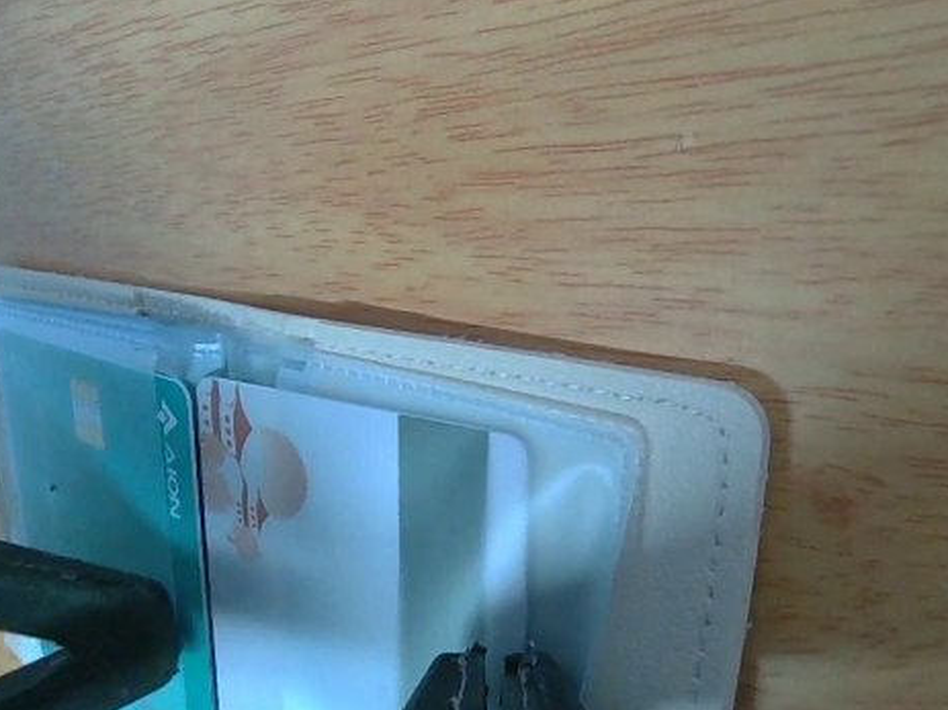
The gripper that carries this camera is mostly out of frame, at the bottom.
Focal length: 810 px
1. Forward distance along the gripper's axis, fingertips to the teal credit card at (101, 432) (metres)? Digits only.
0.043
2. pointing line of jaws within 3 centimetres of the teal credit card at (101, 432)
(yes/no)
no
